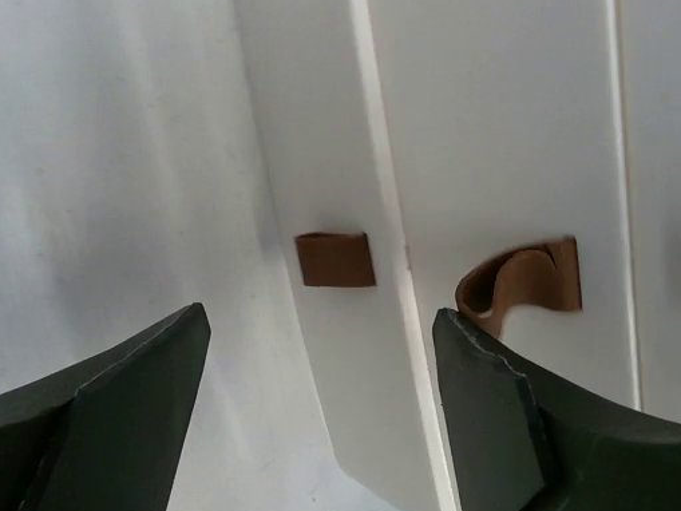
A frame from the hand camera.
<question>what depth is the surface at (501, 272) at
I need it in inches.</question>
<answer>5.2 in.</answer>
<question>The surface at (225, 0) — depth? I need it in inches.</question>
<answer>8.5 in.</answer>
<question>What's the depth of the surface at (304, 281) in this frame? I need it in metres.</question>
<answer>0.213 m.</answer>
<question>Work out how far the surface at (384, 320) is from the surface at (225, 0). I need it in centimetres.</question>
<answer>14.6 cm.</answer>
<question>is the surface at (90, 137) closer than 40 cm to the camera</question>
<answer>Yes.</answer>
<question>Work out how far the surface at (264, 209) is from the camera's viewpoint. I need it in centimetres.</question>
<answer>23.4 cm.</answer>
